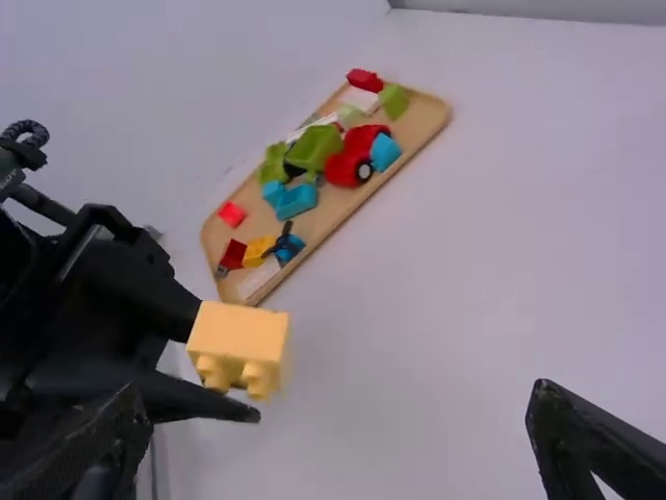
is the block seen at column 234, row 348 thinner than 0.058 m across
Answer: Yes.
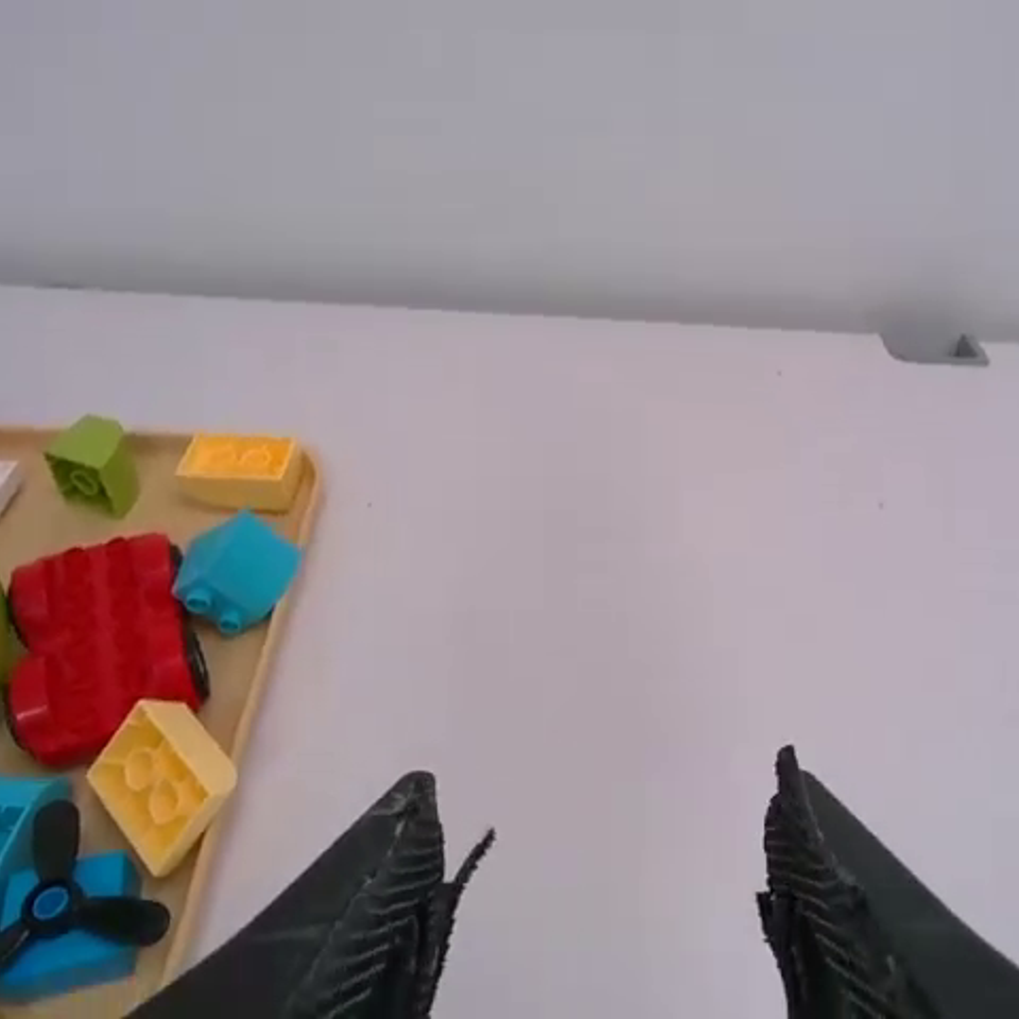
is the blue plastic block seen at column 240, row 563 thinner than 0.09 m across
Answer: Yes.
